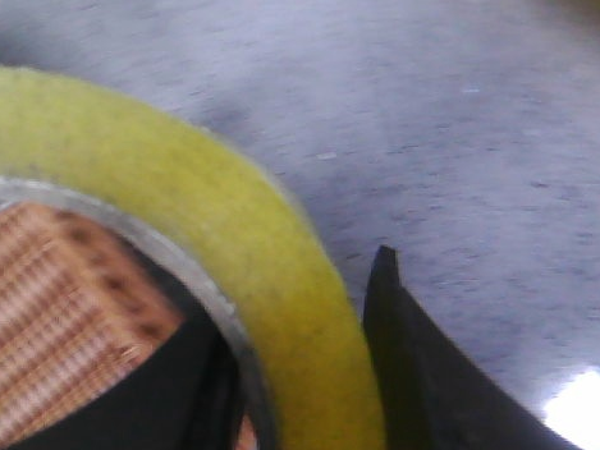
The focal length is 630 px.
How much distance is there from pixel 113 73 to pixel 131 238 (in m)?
0.254

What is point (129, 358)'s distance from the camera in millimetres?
276

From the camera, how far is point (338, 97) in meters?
0.290

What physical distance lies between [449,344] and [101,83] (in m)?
0.273

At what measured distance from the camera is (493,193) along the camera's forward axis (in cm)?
26.8

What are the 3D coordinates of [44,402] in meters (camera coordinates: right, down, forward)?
(-0.111, 0.076, 0.282)

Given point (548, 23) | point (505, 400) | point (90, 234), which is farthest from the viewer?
point (548, 23)

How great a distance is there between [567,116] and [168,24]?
0.644ft

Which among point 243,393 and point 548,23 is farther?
point 548,23

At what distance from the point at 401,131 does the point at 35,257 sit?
0.580ft

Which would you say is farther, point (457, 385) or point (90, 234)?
point (90, 234)

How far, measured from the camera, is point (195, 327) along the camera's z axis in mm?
97

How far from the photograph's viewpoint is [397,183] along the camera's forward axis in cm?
27.8

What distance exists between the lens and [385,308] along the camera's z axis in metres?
0.108

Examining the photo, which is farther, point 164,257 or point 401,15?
point 401,15

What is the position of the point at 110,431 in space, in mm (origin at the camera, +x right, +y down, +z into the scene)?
(-20, 22, 69)

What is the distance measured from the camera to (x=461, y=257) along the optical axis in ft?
0.876

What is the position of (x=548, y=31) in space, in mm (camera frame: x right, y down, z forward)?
(110, -86, 273)

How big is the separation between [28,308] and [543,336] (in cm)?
22.4

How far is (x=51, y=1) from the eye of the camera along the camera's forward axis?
1.092 feet

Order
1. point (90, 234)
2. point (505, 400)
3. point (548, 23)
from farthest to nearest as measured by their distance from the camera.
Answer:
point (548, 23) → point (90, 234) → point (505, 400)

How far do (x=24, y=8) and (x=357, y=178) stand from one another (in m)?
0.205

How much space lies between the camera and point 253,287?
0.293 feet
